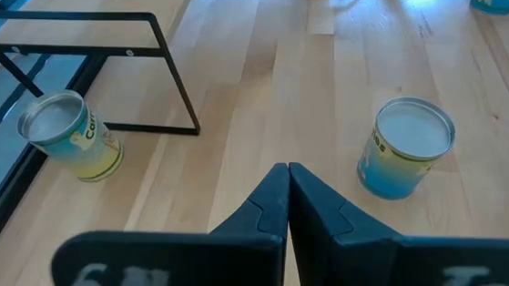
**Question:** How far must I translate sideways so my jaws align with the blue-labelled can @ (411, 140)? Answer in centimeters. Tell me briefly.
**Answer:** Just about 13 cm to the right.

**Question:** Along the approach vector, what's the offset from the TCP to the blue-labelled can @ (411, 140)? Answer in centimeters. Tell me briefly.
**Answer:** 15 cm ahead.

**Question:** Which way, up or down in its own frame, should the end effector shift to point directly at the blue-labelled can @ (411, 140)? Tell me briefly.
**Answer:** Go down.

